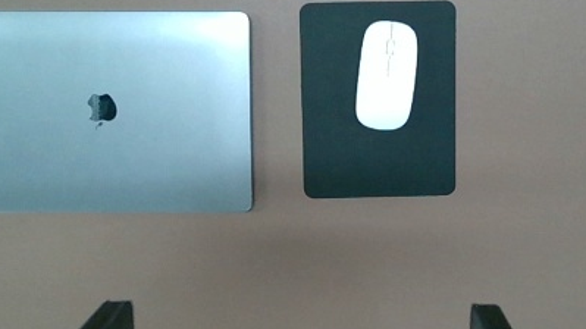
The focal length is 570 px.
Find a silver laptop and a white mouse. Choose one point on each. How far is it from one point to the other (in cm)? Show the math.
Silver laptop: pixel (94, 110), depth: about 58.9 cm
White mouse: pixel (388, 47), depth: about 59.6 cm
Gap in the image plane: about 31.2 cm
Depth gap = 59.6 - 58.9 = 0.7 cm
Distance = sqrt(gap in the image plane^2 + depth gap^2) = sqrt(31.2^2 + 0.7^2) = 31.2 cm
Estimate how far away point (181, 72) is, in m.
0.586
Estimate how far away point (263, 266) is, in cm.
61.9
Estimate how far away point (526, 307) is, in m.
0.629
